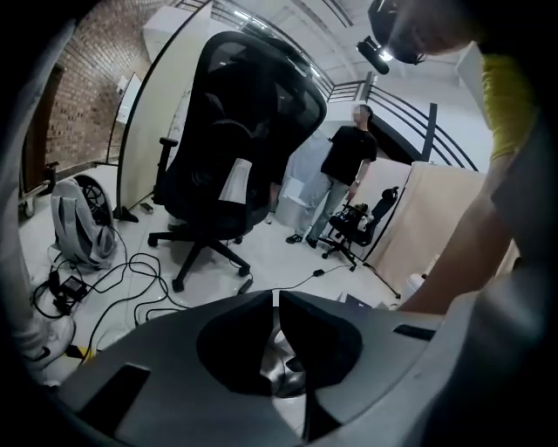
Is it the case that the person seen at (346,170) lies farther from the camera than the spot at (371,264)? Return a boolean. False
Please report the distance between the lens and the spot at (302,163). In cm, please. 216.3
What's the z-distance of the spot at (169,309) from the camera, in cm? 38.5
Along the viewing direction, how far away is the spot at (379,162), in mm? 1816
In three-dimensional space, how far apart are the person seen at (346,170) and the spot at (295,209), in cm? 88.1
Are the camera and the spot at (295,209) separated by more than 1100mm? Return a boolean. True
